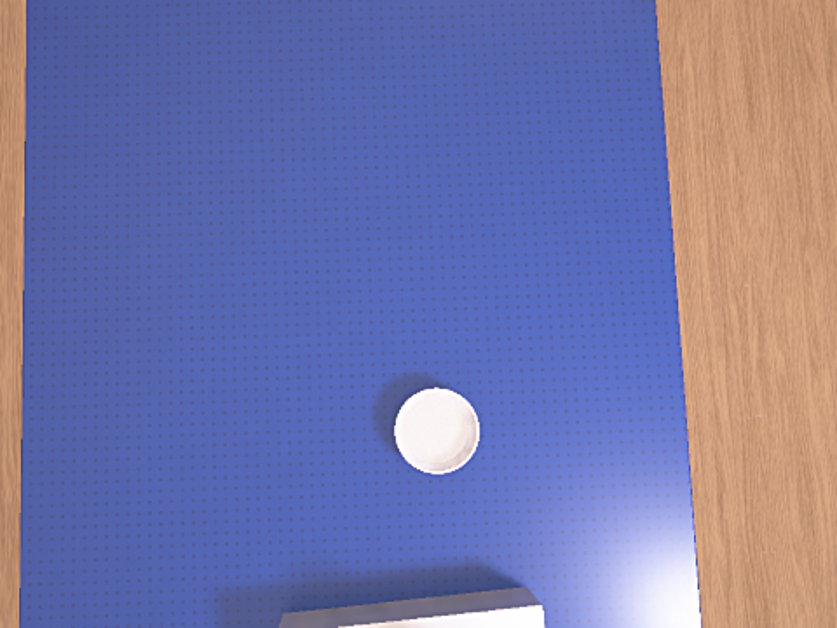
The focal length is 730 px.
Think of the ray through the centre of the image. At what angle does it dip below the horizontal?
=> Around 83 degrees
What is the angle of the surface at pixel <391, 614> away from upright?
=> Around 1 degree
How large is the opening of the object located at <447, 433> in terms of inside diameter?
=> Around 7 centimetres
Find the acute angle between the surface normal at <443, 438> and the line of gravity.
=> Around 0 degrees
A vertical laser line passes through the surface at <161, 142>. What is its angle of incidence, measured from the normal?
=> Around 0 degrees
